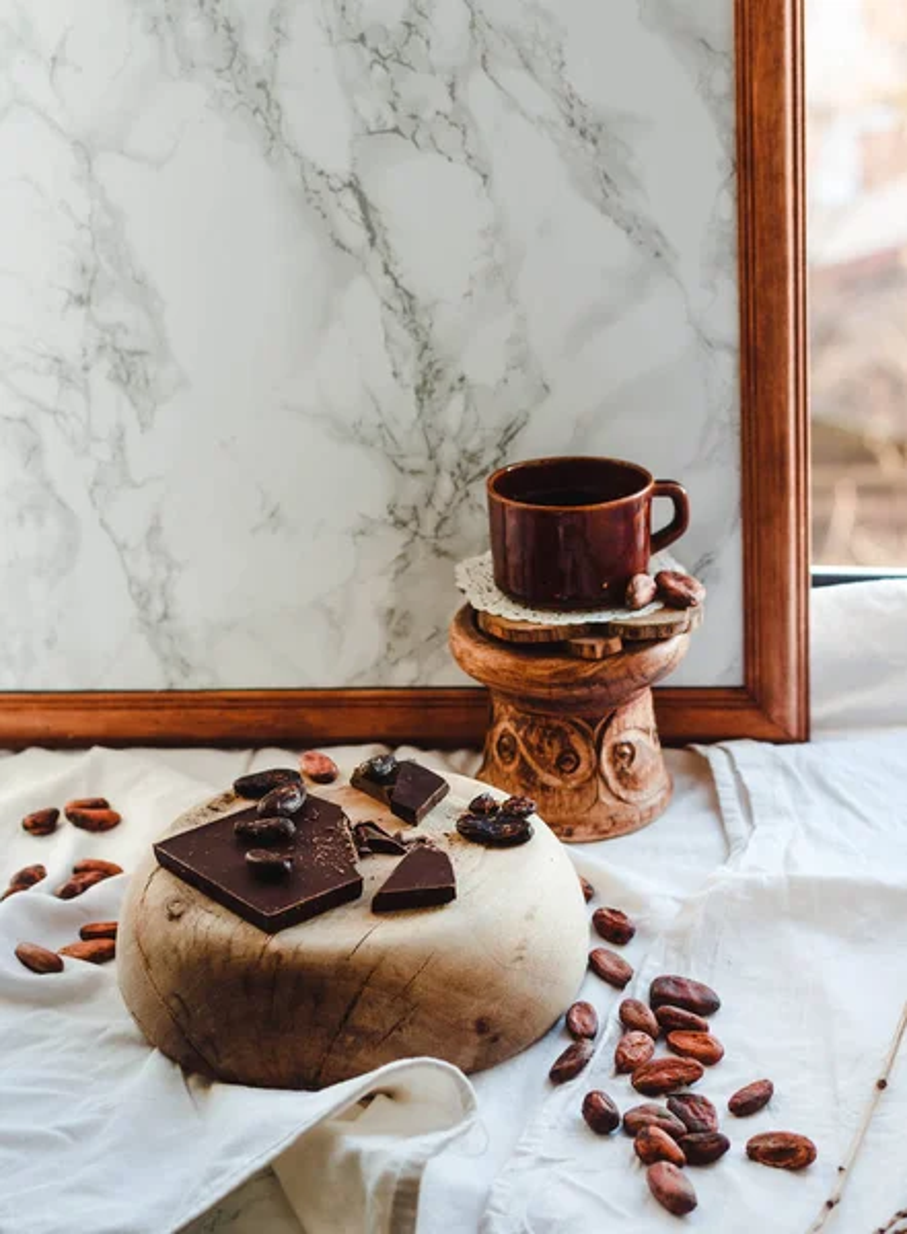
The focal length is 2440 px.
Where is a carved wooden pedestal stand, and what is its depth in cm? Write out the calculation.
Position in the image: (576, 714)
Opposite edges: (525, 622), (634, 829)
Size in the image = √((634 − 525)² + (829 − 622)²) = 234 px
Actual size ≈ 12.1 cm
Distance from the camera = focal length × actual size ÷ size in the image = 2440 × 12.1 ÷ 234 = 126.2 cm
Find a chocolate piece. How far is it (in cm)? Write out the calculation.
Position in the image: (260, 895)
Opposite edges: (161, 864), (360, 875)
Size in the image = √((360 − 161)² + (875 − 864)²) = 199 px
Actual size ≈ 9.0 cm
Distance from the camera = focal length × actual size ÷ size in the image = 2440 × 9.0 ÷ 199 = 110.4 cm
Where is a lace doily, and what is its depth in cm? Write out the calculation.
Position in the image: (517, 611)
Opposite edges: (461, 591), (663, 605)
Size in the image = √((663 − 461)² + (605 − 591)²) = 202 px
Actual size ≈ 10.5 cm
Distance from the camera = focal length × actual size ÷ size in the image = 2440 × 10.5 ÷ 202 = 126.8 cm
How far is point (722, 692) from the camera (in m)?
1.344
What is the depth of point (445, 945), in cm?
106.9
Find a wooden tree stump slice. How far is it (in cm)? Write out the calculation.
Position in the image: (360, 961)
Opposite edges: (122, 990), (587, 936)
Size in the image = √((587 − 122)² + (990 − 936)²) = 468 px
Actual size ≈ 20.6 cm
Distance from the camera = focal length × actual size ÷ size in the image = 2440 × 20.6 ÷ 468 = 107.4 cm
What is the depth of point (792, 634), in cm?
132.3
